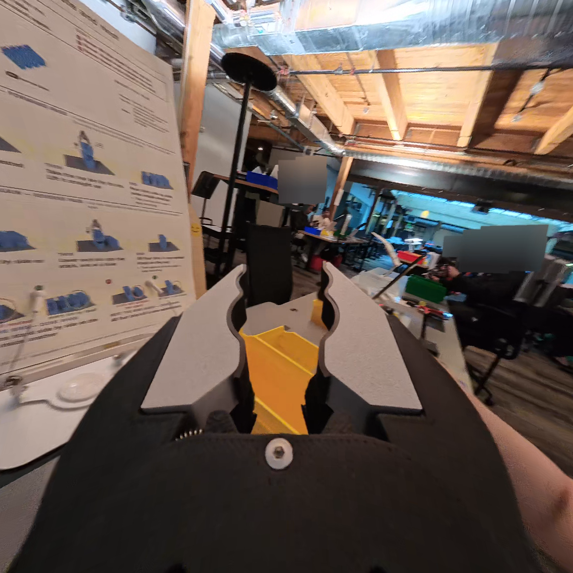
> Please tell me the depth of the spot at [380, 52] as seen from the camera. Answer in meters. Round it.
Around 2.95 m
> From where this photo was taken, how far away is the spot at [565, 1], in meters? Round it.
Around 1.43 m
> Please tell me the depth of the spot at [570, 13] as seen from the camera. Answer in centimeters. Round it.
Around 147 cm
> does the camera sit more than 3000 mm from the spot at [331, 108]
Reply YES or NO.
YES
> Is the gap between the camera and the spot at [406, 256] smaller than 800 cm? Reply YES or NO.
YES
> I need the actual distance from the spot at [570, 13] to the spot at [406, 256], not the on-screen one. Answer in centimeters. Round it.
Around 244 cm
